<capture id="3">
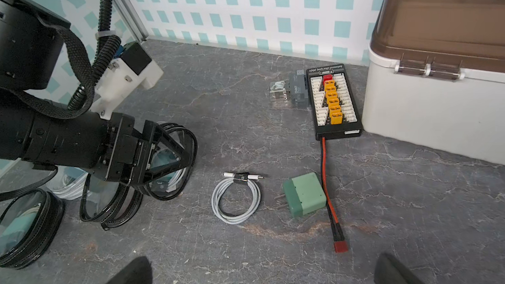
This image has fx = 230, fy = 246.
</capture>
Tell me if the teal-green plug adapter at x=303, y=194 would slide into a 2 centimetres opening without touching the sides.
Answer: No.
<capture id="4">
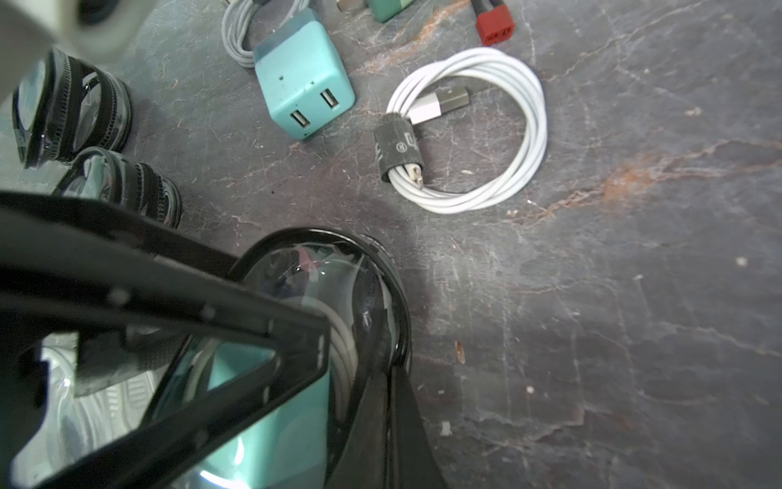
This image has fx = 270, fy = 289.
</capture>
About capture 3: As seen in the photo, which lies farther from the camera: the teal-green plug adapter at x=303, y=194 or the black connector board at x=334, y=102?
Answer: The black connector board.
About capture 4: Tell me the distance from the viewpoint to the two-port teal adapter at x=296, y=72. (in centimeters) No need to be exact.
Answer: 13 centimetres.
